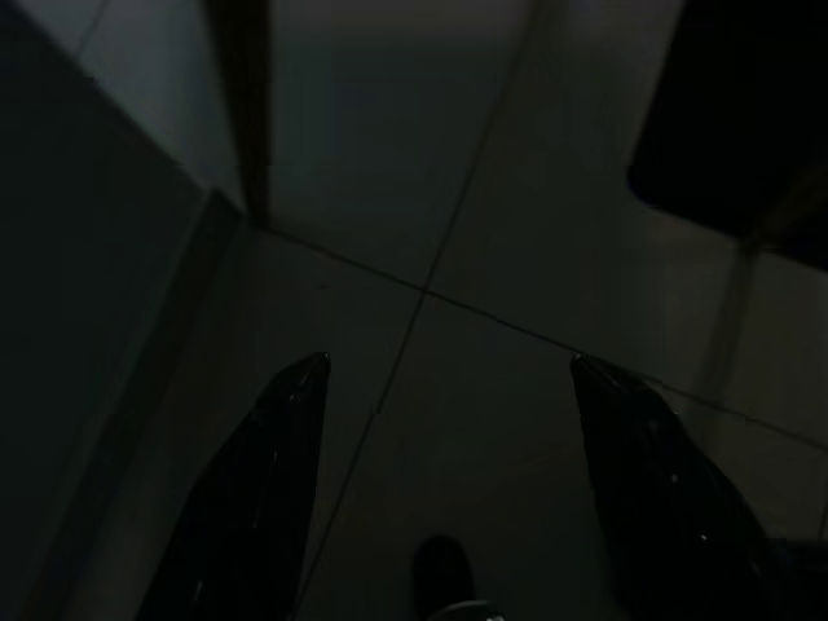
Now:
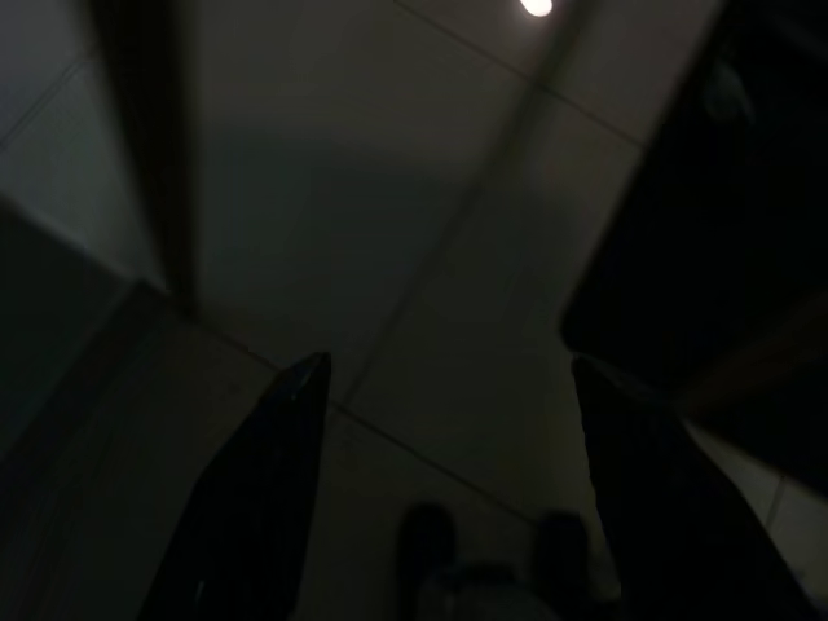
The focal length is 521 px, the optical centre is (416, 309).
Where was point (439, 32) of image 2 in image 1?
out of view
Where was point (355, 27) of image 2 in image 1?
out of view
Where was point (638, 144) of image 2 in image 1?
out of view
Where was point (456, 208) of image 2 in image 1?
[498, 75]
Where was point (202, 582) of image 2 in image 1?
on the gripper
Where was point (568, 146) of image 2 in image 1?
out of view
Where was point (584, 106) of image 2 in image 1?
out of view
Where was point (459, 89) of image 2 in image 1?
out of view
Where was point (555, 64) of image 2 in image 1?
out of view
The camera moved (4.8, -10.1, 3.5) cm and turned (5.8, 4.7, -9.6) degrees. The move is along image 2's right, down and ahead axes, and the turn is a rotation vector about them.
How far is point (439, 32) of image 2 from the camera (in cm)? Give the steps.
In image 1: out of view, so can't triangulate
Estimated depth: about 84.9 cm
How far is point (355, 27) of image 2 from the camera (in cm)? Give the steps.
In image 1: out of view, so can't triangulate
Estimated depth: about 82.9 cm
